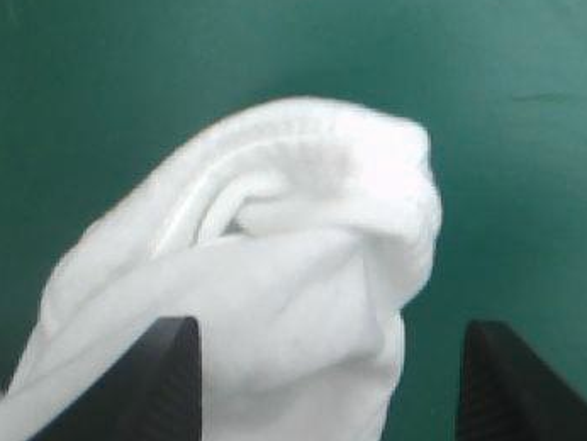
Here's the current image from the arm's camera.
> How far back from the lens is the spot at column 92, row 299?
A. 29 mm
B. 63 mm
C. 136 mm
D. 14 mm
C
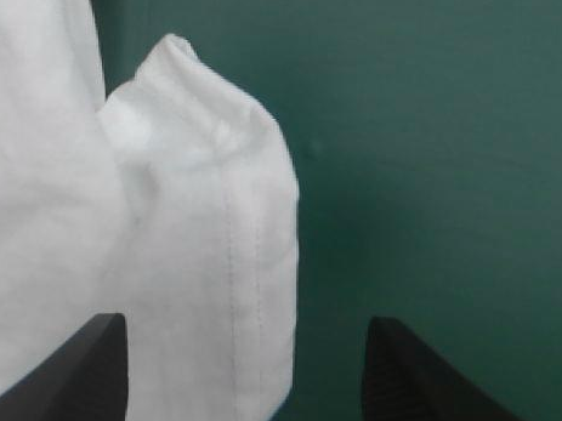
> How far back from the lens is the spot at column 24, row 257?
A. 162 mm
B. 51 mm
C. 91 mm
A
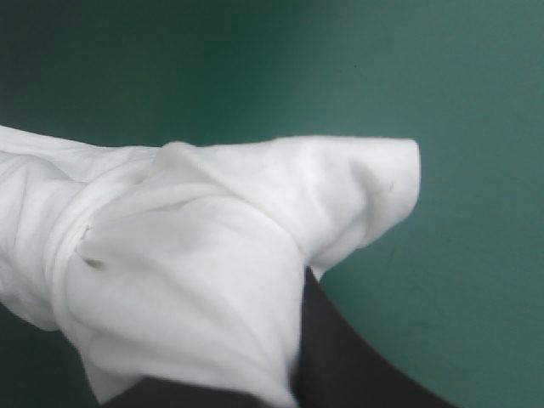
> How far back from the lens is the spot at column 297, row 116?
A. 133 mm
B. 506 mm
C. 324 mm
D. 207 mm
C
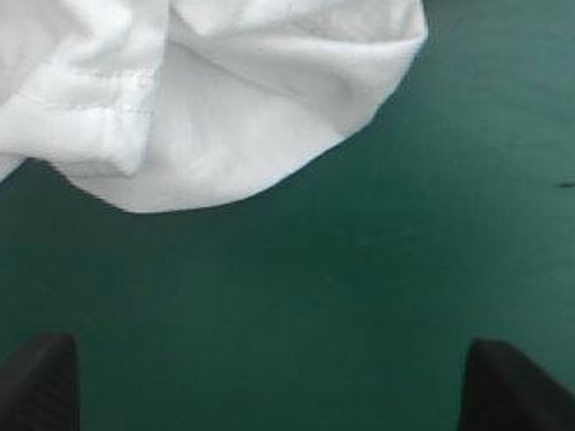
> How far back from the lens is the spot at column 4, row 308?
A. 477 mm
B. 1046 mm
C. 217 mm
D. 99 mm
C
